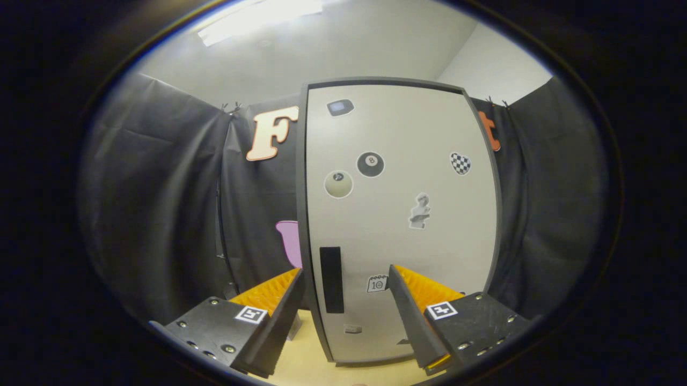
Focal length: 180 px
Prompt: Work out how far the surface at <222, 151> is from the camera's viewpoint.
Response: 732 millimeters

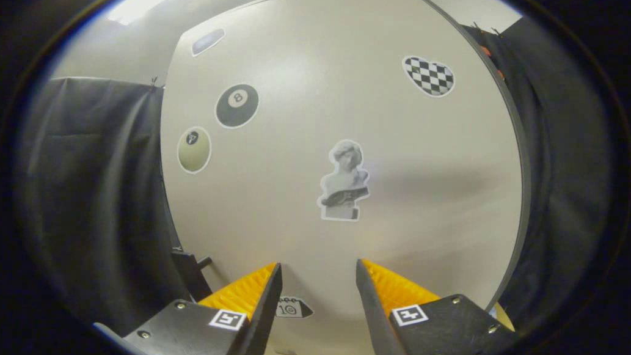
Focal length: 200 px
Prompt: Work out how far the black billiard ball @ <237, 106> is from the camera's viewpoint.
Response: 137 millimeters

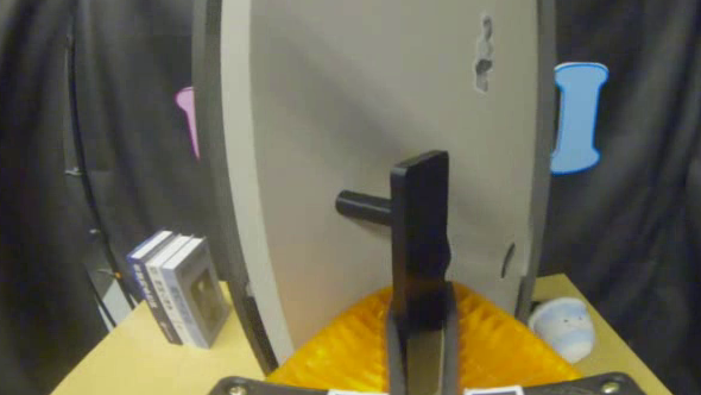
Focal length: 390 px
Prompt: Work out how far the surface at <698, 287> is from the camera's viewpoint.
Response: 709 millimeters

